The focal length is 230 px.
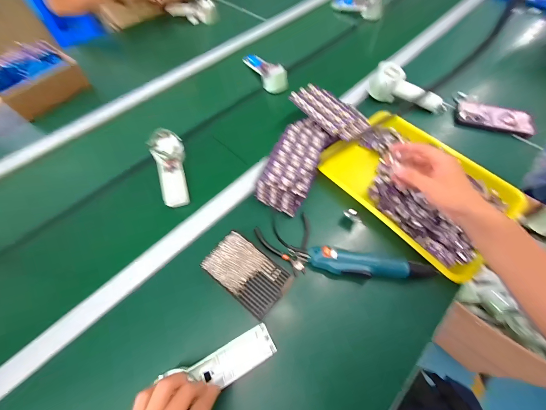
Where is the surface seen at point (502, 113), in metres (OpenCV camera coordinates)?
(0.554, -0.220, 0.556)

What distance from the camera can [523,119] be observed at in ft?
1.769

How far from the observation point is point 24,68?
2.021ft

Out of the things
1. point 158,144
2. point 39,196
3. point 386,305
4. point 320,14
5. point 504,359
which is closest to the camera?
point 386,305

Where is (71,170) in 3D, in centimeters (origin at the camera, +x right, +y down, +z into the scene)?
(-56.1, -9.6, 64.1)

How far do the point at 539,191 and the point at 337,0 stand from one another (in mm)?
1206

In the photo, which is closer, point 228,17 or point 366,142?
point 366,142

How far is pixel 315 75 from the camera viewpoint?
2.997 ft

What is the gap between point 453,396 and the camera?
0.382 metres

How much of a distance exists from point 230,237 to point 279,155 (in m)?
0.181

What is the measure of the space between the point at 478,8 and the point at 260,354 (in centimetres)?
138.8

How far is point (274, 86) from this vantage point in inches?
25.43

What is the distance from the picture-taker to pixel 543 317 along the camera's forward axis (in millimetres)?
309

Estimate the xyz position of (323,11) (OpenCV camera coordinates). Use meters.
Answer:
(0.182, -0.706, 0.838)

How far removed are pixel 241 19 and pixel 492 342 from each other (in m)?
1.336

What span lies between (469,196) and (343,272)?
0.690ft

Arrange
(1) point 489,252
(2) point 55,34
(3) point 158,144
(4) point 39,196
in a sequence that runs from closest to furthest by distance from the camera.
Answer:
(1) point 489,252 → (3) point 158,144 → (4) point 39,196 → (2) point 55,34

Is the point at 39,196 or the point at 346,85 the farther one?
the point at 346,85

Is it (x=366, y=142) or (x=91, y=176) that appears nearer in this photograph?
(x=366, y=142)

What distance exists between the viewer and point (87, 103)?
749mm

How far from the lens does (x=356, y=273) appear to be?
37.9 cm

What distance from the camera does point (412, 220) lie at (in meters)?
0.414

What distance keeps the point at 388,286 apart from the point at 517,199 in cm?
30.1
